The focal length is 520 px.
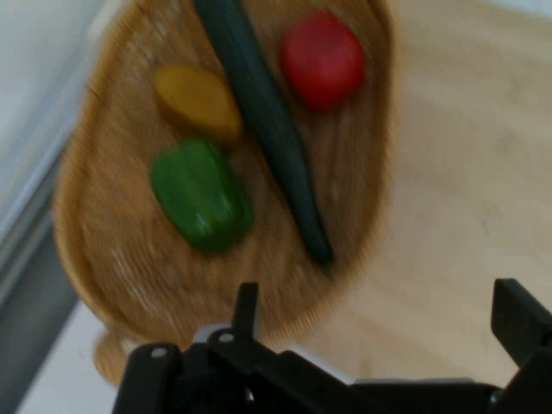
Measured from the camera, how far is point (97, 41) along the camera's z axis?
61.1 centimetres

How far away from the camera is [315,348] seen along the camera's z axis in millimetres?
423

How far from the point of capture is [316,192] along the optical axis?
0.45 m

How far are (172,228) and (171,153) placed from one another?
69mm

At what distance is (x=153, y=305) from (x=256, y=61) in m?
0.22

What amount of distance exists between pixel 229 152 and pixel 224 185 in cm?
6.5

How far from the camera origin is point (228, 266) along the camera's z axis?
44.1cm

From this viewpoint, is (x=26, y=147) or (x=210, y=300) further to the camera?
(x=26, y=147)

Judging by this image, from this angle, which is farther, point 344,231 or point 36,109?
point 36,109

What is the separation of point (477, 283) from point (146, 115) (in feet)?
1.08

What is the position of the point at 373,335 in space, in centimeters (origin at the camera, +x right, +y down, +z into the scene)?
(7.7, 10.3, 41.7)

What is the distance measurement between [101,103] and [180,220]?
0.488 ft

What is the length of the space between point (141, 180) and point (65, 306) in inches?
6.29

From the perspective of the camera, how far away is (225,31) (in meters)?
0.43

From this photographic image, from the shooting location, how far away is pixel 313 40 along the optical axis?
0.44 m

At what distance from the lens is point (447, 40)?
508mm

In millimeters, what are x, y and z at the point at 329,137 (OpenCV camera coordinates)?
(47, -61, 463)

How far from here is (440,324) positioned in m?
0.41

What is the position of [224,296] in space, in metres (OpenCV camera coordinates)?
(-0.043, 0.074, 0.430)

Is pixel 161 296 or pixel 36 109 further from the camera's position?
pixel 36 109

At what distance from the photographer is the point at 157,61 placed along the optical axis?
20.20 inches
